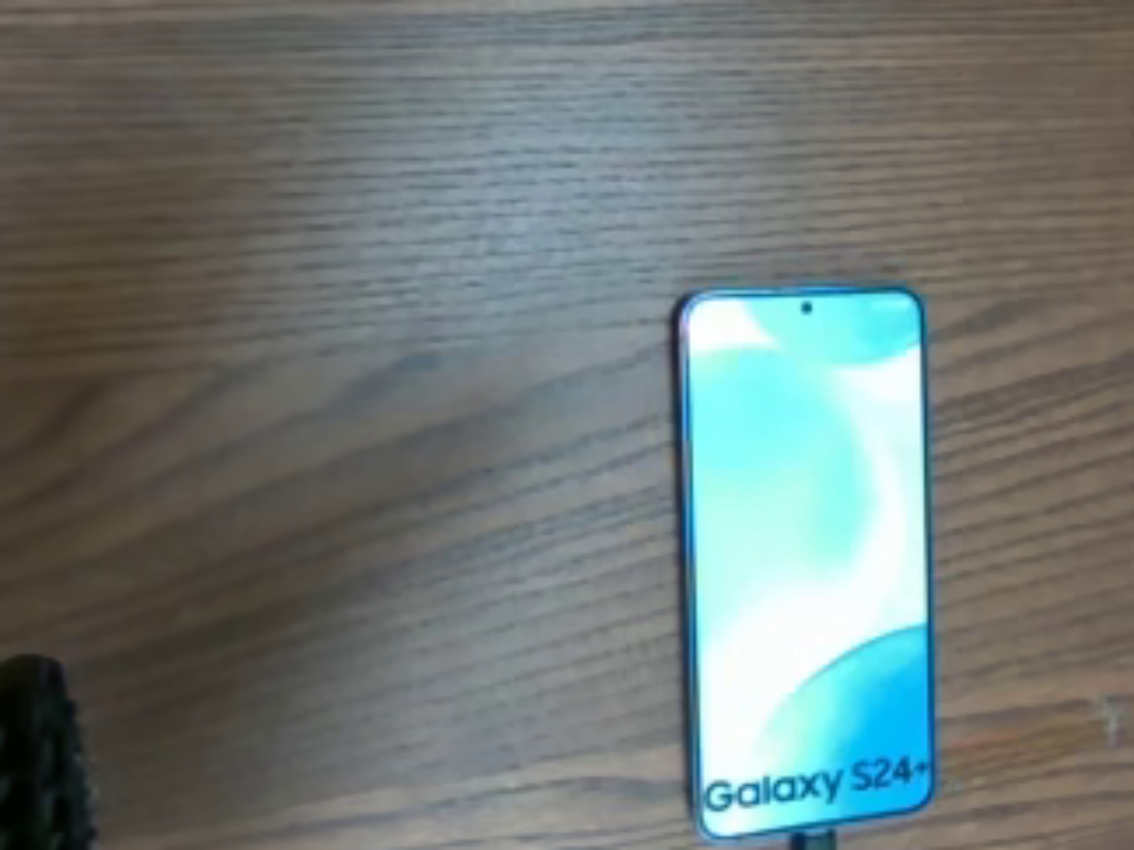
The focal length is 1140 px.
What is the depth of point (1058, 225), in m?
0.36
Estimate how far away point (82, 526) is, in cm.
29.0
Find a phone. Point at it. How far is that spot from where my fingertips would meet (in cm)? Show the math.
Where the fingertips would meet: at (618, 719), depth ≈ 9.5 cm
Phone: at (803, 355), depth ≈ 32.8 cm
Forward = object depth − fingertip depth = 32.8 − 9.5 = 23.3 cm
Right of the fingertips ≈ 5.1 cm
Down from the fingertips ≈ -2.3 cm
Distance = √(forward² + right² + down²) = √(23.3² + 5.1² + (-2.3)²) = 24.0 cm
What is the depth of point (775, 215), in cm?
33.5
